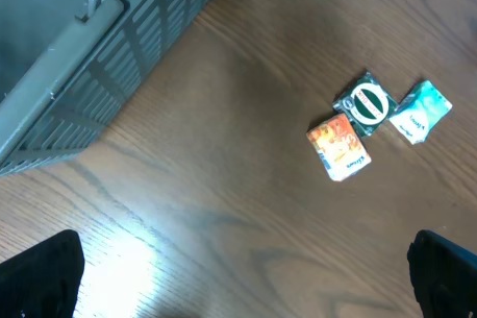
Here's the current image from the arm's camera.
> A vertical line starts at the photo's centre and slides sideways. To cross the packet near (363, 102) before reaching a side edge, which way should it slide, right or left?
Right.
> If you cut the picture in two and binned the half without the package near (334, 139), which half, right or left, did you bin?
Left.
